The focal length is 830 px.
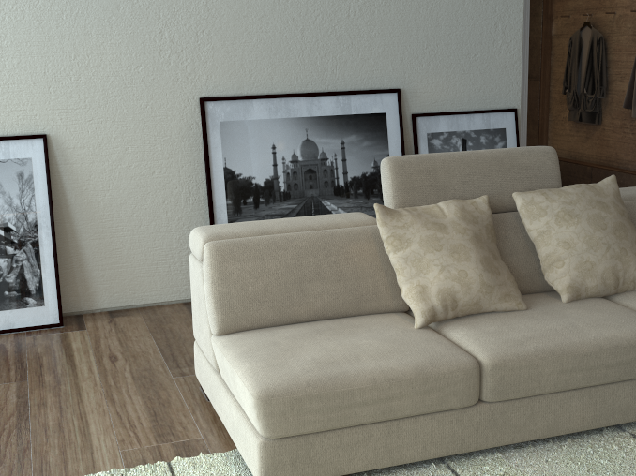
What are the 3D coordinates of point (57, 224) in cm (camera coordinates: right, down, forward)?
(-138, -7, 433)

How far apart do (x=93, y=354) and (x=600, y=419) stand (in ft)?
7.31

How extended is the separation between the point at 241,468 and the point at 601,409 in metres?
1.26

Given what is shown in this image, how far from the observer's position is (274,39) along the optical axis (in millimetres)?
4533

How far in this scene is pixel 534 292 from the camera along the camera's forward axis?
3.40 metres

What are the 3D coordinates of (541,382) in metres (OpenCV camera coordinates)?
(0.74, 0.48, 2.83)

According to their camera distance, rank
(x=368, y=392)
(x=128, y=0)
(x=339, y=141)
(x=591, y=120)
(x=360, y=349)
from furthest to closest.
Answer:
(x=591, y=120) → (x=339, y=141) → (x=128, y=0) → (x=360, y=349) → (x=368, y=392)

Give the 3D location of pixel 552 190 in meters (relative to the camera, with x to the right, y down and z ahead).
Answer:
(0.95, -0.19, 3.43)

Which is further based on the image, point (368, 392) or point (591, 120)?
point (591, 120)

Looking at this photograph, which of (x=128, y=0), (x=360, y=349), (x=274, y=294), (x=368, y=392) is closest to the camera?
(x=368, y=392)

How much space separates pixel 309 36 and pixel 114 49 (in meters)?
1.07

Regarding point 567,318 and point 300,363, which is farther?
point 567,318

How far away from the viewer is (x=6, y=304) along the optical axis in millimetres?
4163

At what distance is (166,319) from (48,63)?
4.77 ft

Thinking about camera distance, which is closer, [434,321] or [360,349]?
[360,349]

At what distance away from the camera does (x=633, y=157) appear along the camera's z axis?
276 inches

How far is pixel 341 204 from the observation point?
473cm

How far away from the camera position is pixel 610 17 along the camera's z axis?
7104mm

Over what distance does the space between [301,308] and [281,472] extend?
2.19 ft

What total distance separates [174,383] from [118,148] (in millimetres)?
1452

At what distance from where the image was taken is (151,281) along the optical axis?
4.57 meters

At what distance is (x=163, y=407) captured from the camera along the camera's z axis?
3.29 meters

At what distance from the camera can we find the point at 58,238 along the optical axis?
4346 mm
